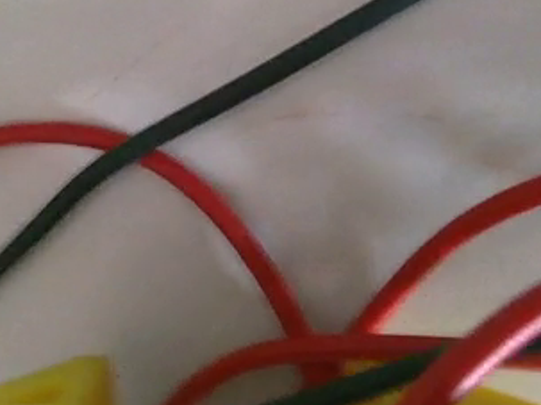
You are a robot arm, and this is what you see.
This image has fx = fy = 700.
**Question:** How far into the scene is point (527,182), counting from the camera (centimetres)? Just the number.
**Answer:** 8.9

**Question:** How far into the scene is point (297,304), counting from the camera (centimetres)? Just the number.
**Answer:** 9.7

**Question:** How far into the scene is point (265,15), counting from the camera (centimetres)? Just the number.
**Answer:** 9.1

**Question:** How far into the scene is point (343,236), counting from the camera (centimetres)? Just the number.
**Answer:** 9.5

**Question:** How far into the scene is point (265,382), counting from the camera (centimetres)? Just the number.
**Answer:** 9.9

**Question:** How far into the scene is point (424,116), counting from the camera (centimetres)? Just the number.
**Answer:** 9.0

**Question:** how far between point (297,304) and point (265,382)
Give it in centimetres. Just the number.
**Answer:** 1.2

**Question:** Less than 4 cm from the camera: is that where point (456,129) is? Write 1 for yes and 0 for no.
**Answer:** 0

